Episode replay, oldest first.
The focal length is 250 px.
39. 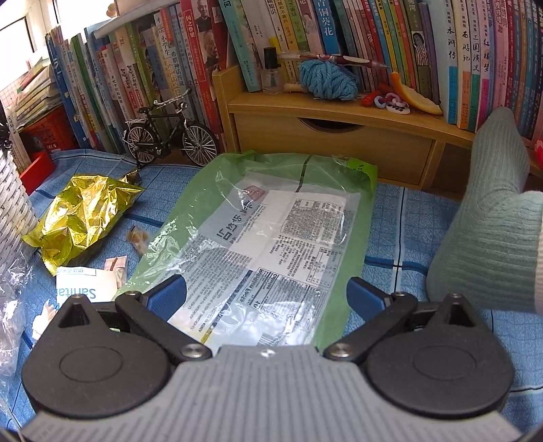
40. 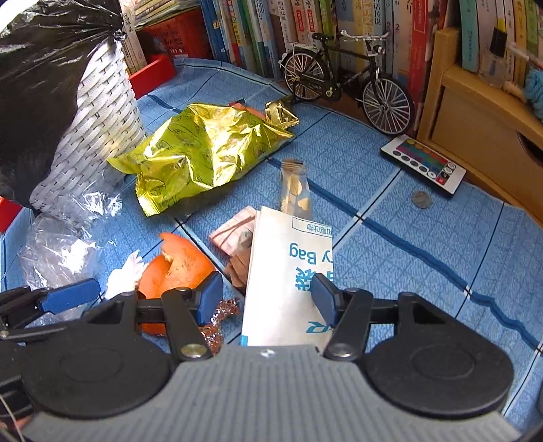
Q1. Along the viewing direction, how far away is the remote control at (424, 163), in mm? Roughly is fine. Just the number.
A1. 205

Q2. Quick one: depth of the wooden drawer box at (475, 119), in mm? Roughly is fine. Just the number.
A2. 157

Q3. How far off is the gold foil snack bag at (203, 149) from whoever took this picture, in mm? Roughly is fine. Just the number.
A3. 232

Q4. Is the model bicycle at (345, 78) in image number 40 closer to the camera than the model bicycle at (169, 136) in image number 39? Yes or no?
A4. Yes

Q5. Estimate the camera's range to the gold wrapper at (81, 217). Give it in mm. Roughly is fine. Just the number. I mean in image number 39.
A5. 250

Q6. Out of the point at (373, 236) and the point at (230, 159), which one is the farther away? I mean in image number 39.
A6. point at (230, 159)

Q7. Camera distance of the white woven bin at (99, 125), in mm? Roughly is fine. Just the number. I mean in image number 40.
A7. 194

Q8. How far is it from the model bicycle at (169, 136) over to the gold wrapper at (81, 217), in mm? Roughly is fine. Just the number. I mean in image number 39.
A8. 169

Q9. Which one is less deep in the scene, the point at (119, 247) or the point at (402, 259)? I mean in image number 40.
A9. point at (402, 259)

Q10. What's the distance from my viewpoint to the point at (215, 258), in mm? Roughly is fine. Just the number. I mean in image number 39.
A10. 211

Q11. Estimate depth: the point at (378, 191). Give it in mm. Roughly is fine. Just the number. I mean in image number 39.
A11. 260

